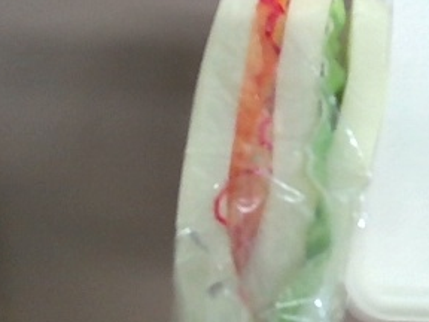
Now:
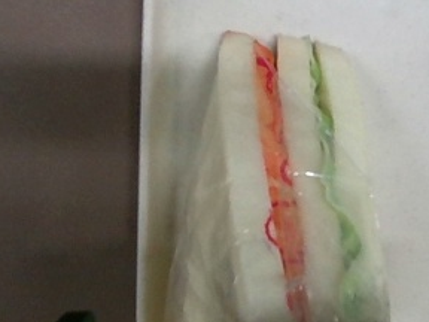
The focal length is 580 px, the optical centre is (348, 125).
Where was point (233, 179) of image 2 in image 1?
moved
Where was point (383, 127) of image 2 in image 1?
out of view
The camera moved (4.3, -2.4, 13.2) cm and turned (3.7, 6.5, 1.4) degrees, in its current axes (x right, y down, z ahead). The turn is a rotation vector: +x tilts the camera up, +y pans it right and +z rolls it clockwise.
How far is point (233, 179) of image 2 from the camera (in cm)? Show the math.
Same point in image 1: it moved, so can't triangulate
Depth ≈ 17.3 cm
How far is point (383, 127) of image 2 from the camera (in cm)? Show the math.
Same point in image 1: out of view, so can't triangulate
Depth ≈ 23.6 cm
